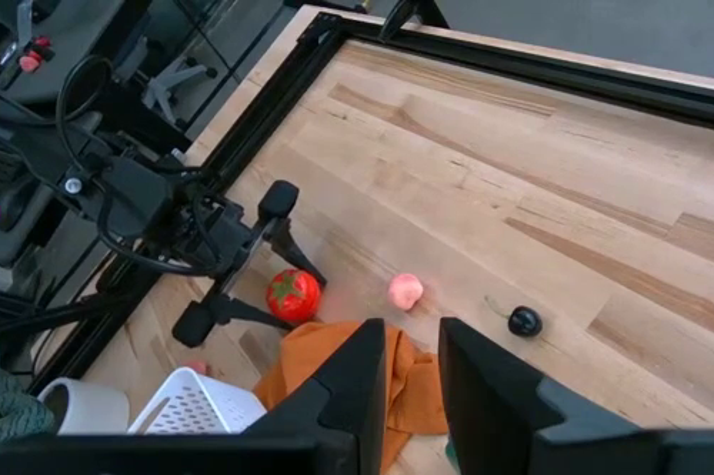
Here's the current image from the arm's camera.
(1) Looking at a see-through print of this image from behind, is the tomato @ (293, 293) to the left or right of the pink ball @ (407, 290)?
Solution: right
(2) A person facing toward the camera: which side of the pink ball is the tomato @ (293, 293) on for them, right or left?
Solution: right
